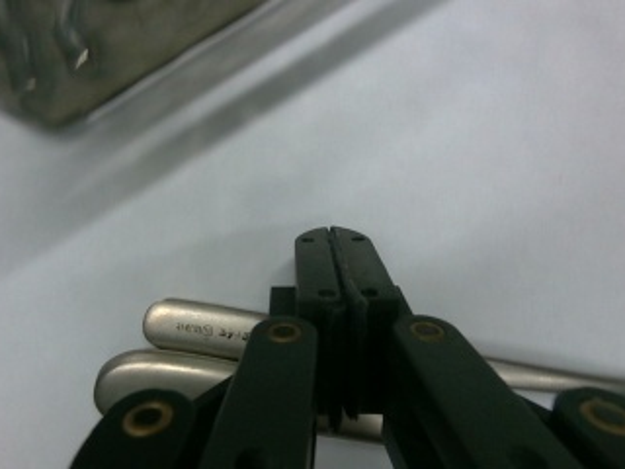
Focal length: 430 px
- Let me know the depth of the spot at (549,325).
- Approx. 114 mm
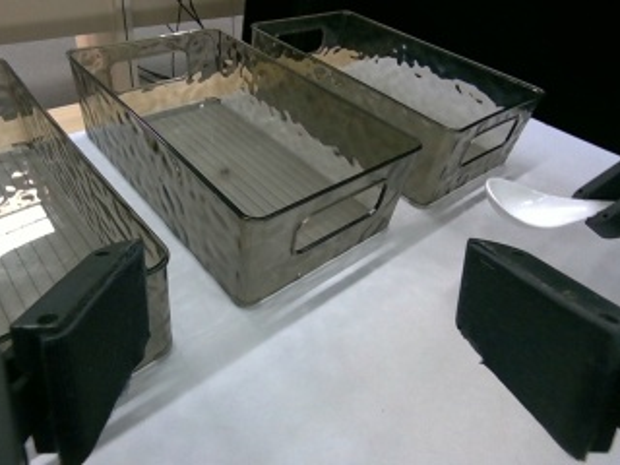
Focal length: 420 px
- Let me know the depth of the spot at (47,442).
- Approx. 64 mm
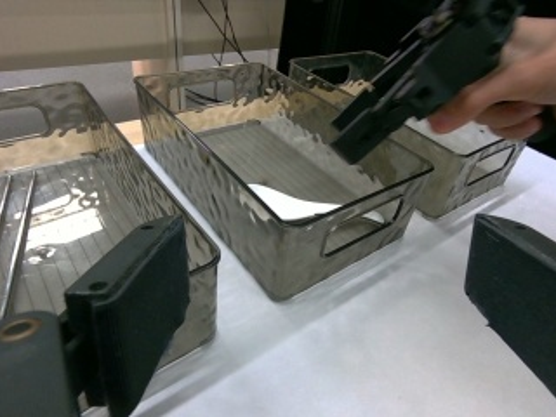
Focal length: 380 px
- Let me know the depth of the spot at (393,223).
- Approx. 310 mm
